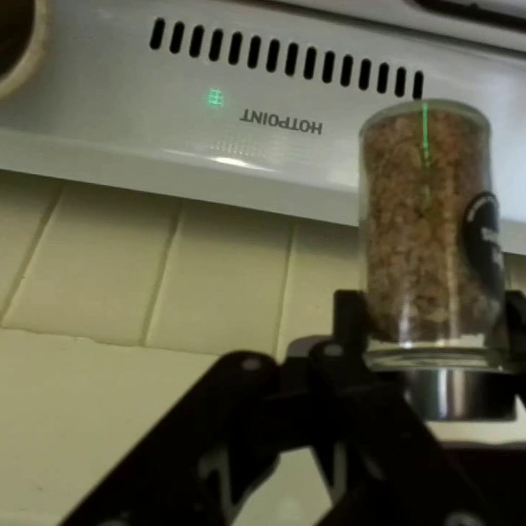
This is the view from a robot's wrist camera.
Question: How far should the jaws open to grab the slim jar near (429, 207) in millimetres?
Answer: 39 millimeters

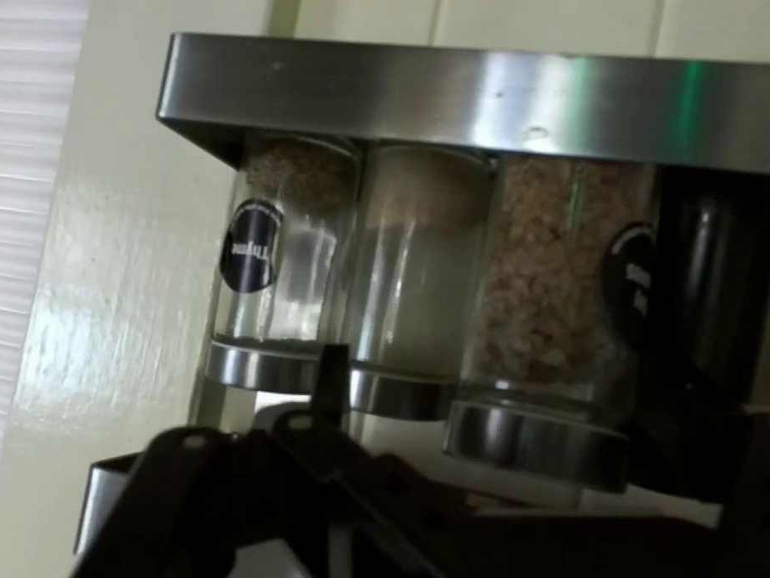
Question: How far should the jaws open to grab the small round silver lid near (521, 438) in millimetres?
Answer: 15 millimeters

